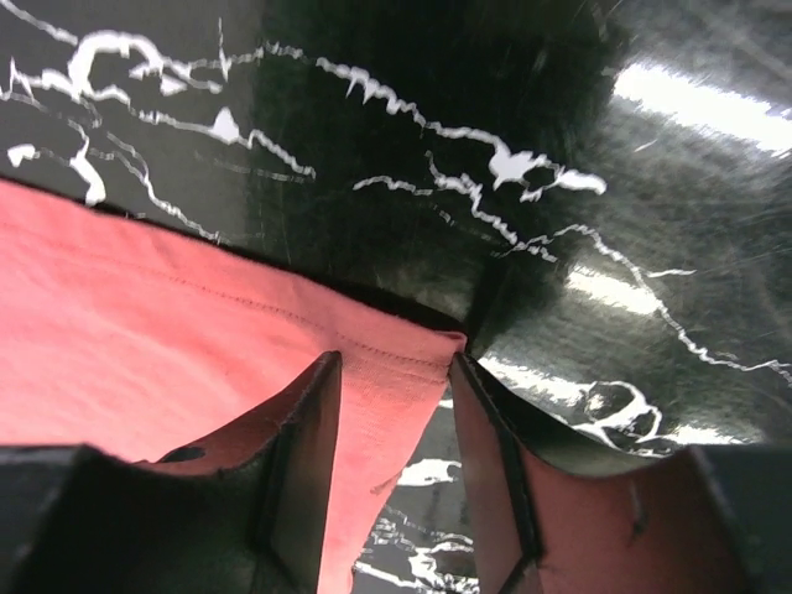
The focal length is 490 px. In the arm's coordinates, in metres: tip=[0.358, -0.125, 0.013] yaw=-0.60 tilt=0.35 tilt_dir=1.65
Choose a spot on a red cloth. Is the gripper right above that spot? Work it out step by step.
Red cloth: at (144, 337)
Where the gripper would land: (398, 355)
Error right in the picture ≈ -0.093 m
Error up in the picture ≈ -0.006 m (as if seen from straight overhead; perspective puts the point's pixel above the landing spot)
Picture right, in the arm's axes = (cos(yaw), sin(yaw)) = (cos(-0.60), sin(-0.60)) = (0.825, -0.565)
Picture up, in the arm's axes = (-sin(yaw), cos(yaw)) = (0.565, 0.825)
Move = error right × picture right + error up × picture up = -0.093 × (0.825, -0.565) + (-0.006) × (0.565, 0.825) = (-0.080, 0.048) m
Target = tip + move = (0.358, -0.125) + (-0.080, 0.048) = (0.278, -0.077) m
Distance to move = √((-0.080)² + 0.048²) = 0.093 m
Lined up (within 0.02 m)? 0.093 ≥ 0.02, so no
